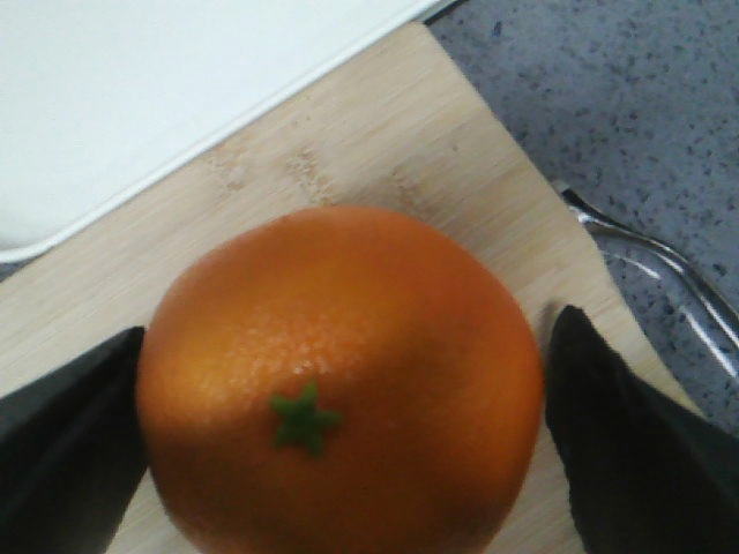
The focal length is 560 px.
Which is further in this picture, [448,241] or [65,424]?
[448,241]

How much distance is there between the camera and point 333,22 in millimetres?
175

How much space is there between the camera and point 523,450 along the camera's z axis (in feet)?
0.292

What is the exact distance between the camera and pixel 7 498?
0.063m

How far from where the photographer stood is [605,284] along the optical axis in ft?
0.454

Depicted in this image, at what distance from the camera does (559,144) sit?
0.163m

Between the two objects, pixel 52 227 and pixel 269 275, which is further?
pixel 52 227

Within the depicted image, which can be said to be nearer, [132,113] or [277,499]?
[277,499]

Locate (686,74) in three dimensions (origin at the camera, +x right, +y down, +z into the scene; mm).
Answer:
(91, -51, 164)

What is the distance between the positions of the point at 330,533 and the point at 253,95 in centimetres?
12.6

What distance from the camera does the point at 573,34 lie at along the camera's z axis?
0.170 m

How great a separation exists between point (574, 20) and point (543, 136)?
3.9 cm

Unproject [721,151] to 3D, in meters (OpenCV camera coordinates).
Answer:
(0.097, -0.028, 0.158)

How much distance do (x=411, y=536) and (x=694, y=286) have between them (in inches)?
4.30

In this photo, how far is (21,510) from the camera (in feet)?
0.210

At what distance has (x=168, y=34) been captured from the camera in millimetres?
181

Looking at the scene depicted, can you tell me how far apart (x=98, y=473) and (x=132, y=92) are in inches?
5.15

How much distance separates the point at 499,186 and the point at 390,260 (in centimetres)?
6.7

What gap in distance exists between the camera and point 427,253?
0.304 feet

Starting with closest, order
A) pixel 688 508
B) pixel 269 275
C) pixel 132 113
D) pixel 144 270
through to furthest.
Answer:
pixel 688 508 < pixel 269 275 < pixel 144 270 < pixel 132 113

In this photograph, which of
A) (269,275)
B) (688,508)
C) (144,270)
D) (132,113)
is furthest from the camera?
(132,113)

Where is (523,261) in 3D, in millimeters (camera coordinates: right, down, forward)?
(38, 3, 141)

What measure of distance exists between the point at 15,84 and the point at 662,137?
7.78 inches
